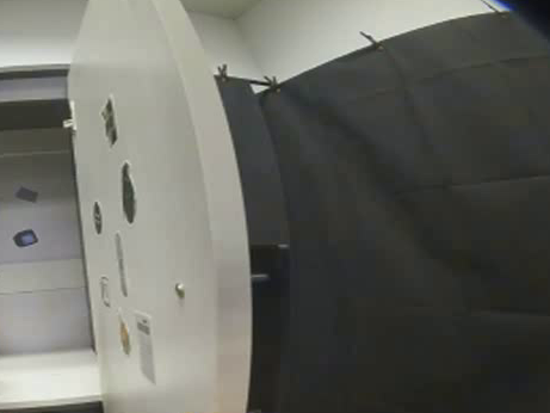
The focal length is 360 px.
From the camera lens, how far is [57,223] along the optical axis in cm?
69.0

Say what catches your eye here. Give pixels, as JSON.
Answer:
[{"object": "pale grey cabinet door", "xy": [164, 315]}]

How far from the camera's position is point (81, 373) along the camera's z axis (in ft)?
1.686

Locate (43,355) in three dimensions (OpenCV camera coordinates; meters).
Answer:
(-0.481, 0.358, 0.587)

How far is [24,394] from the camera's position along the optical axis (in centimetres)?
38.5

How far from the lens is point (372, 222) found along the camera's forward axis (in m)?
1.059

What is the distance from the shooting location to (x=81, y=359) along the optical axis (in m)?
0.582

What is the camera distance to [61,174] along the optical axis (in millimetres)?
714

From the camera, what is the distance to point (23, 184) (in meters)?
0.652

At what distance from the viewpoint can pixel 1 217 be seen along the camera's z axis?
0.609 metres

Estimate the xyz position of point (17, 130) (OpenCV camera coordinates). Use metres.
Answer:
(-0.544, -0.234, 0.658)
